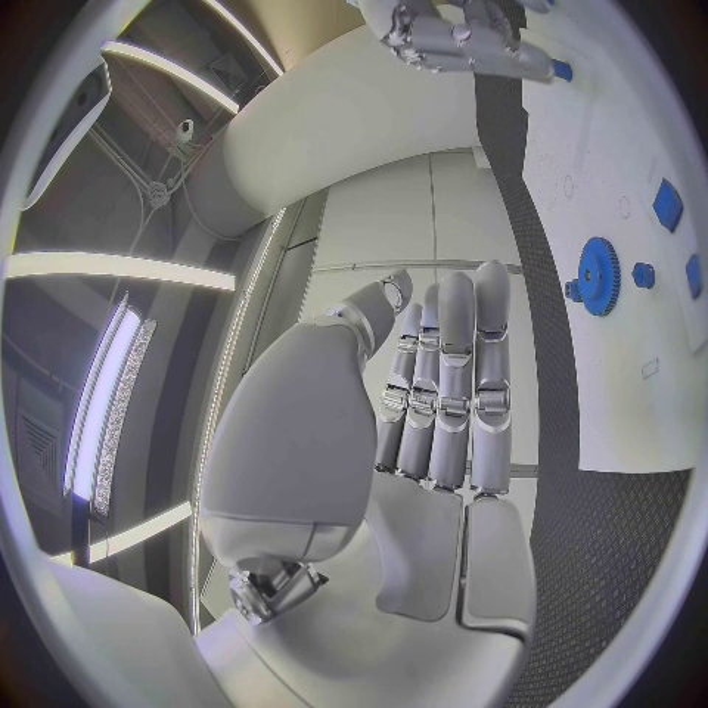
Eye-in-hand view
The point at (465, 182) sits 943 millimetres from the camera.
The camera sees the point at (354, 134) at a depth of 786 millimetres.
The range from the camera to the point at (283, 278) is 1408 millimetres.
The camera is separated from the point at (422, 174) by 1049 millimetres.
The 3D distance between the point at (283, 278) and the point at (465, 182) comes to 1343 millimetres.
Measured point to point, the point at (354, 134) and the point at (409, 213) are 452 millimetres apart.
